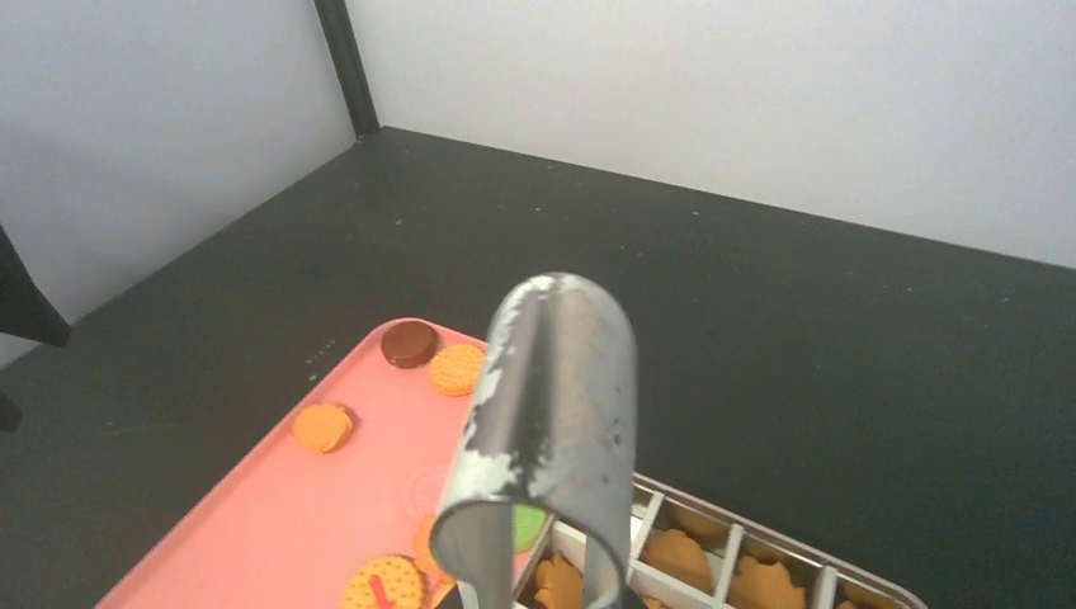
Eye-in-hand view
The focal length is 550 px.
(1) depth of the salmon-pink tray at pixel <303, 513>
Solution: Its depth is about 36.4 cm.
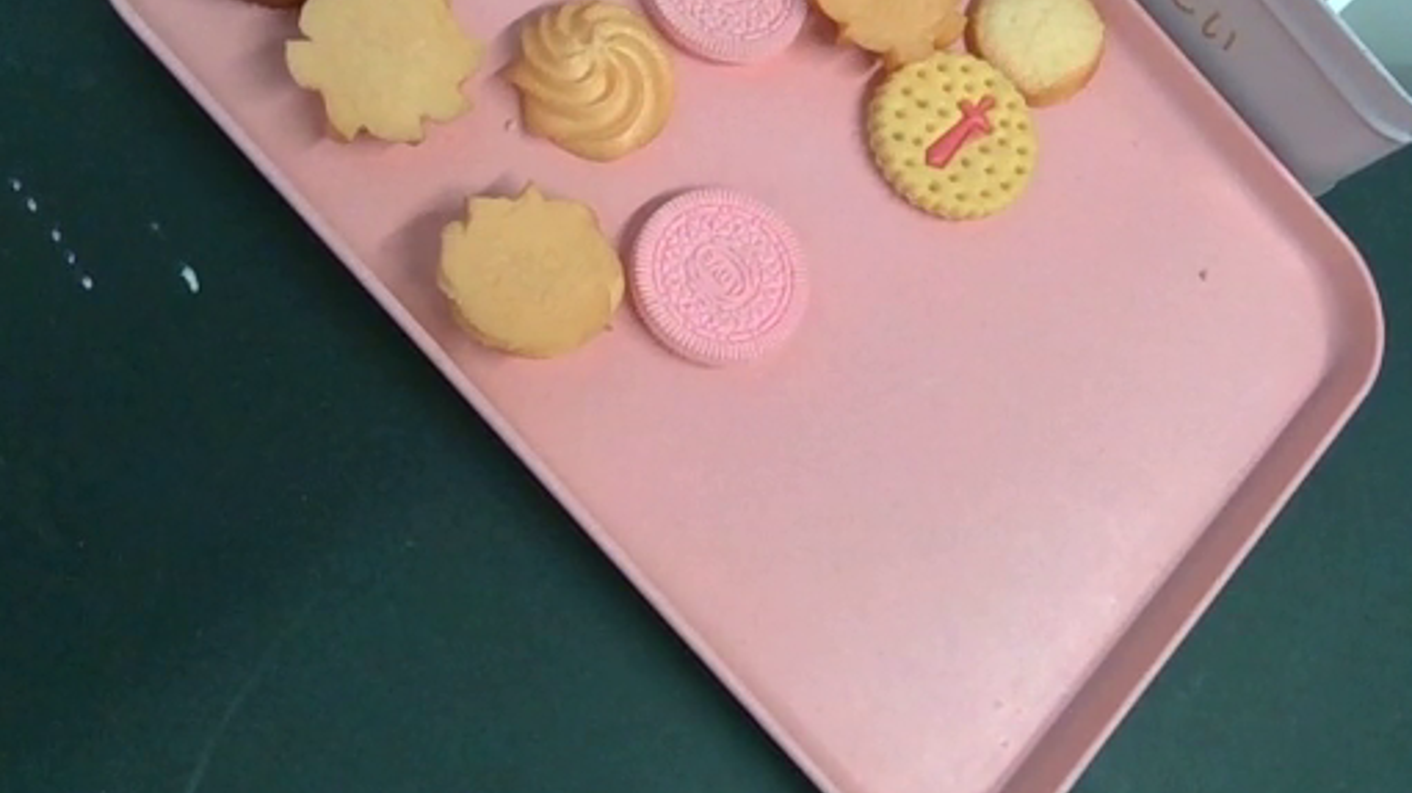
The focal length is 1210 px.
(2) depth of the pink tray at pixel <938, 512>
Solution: Its depth is about 29.9 cm.
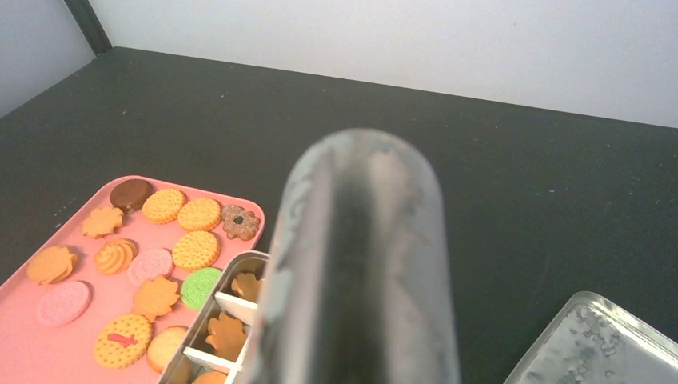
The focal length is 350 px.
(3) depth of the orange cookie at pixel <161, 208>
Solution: Its depth is about 39.7 cm.
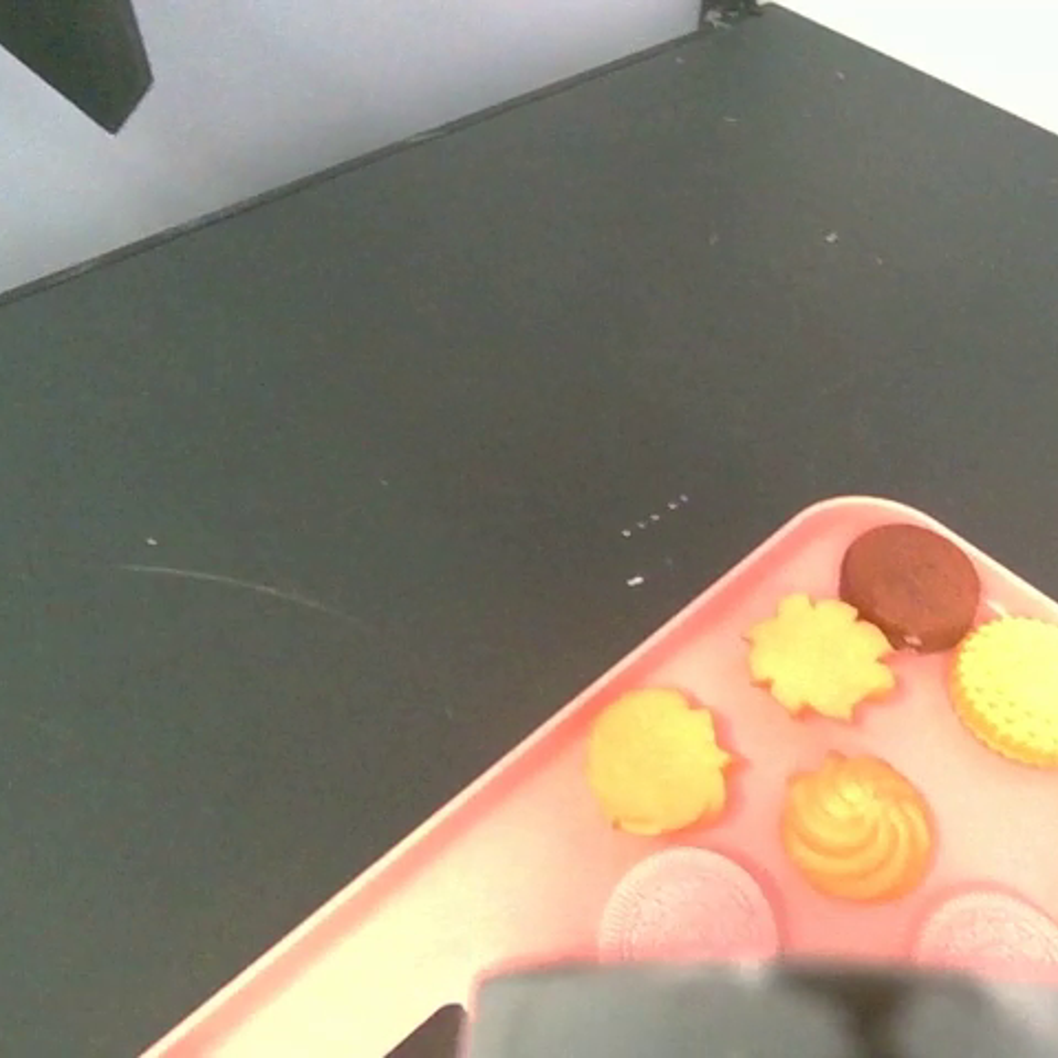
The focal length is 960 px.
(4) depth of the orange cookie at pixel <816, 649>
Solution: Its depth is about 28.6 cm.
